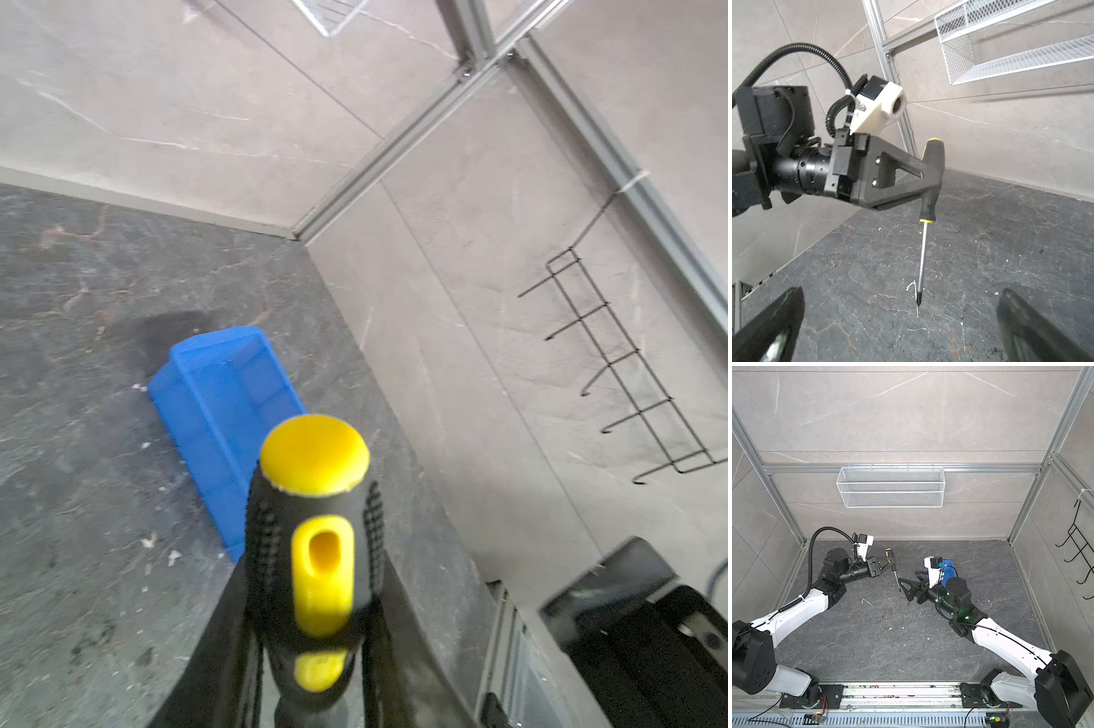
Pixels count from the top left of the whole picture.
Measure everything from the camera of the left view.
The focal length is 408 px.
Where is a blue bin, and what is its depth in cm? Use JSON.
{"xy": [231, 390], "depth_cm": 46.8}
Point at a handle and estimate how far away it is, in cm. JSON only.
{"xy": [317, 536], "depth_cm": 6.1}
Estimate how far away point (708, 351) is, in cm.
59.1
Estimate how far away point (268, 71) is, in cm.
48.7
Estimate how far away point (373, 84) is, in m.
0.61
